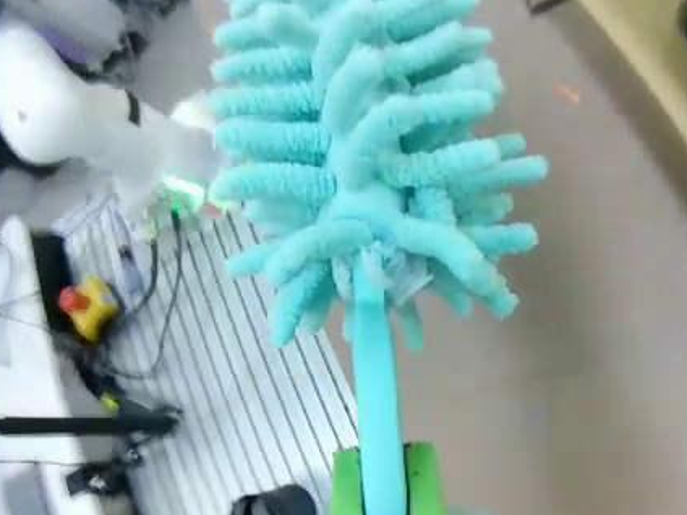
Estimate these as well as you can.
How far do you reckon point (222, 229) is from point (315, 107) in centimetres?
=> 79.2
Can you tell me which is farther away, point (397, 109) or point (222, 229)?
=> point (222, 229)
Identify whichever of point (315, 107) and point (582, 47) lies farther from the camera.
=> point (582, 47)
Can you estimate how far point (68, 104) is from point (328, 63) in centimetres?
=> 53.8
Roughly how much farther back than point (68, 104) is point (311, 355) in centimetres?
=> 23.9
